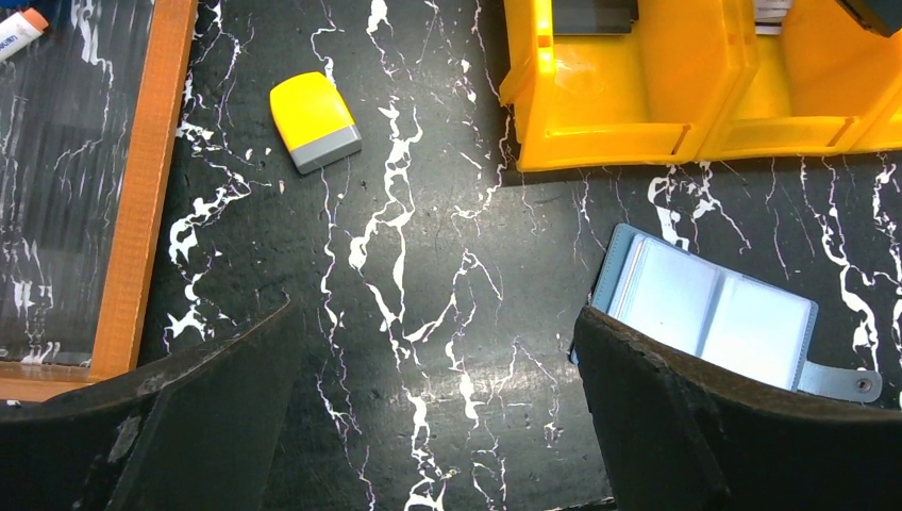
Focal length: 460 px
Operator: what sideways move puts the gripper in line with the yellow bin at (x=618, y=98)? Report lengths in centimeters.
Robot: Right by 12.8 cm
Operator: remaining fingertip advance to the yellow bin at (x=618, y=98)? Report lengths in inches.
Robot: 8.5 in
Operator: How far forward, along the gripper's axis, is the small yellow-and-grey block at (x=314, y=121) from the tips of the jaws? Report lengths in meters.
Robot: 0.156 m
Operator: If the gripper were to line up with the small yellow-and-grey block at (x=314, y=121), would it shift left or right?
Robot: Left
